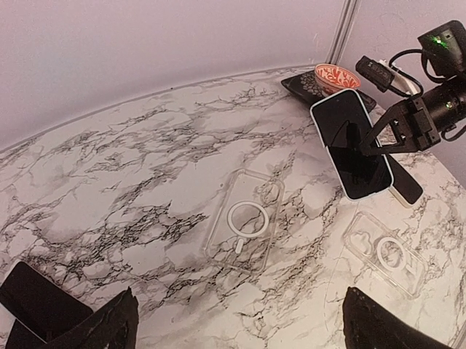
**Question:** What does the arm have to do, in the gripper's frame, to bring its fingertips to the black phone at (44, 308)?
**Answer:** 232 mm left, then 139 mm down, then 57 mm forward

